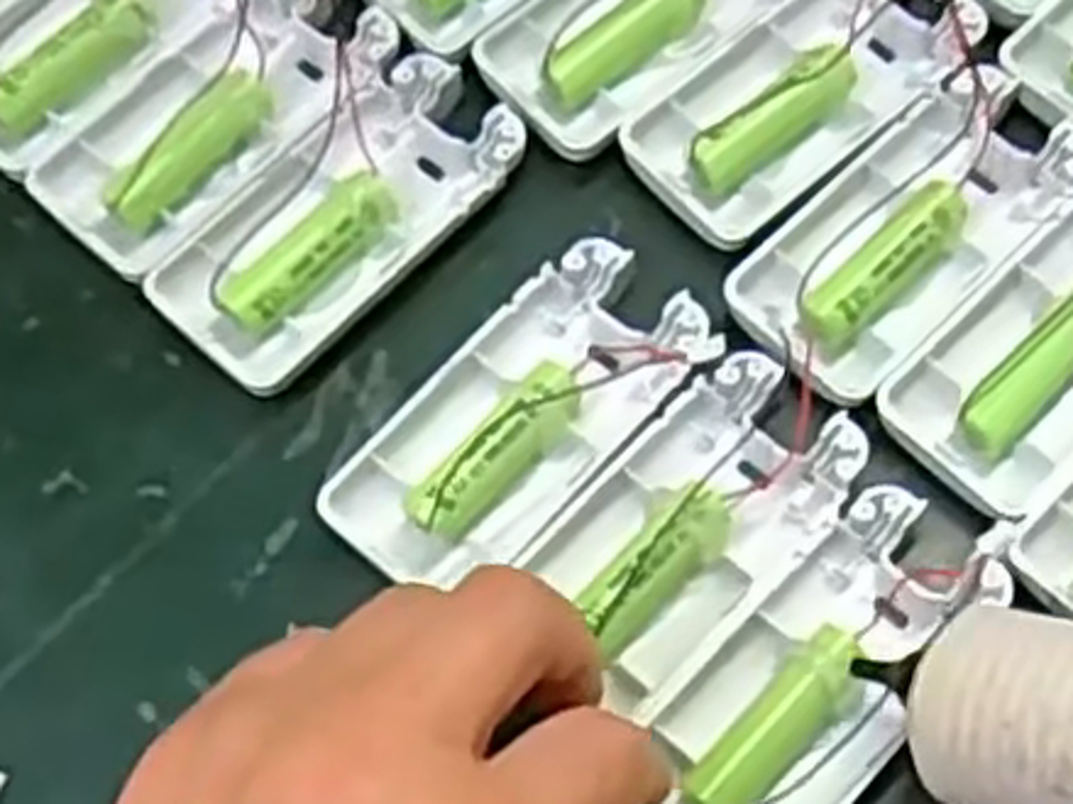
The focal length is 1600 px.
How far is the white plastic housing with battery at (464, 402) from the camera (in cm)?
37.6
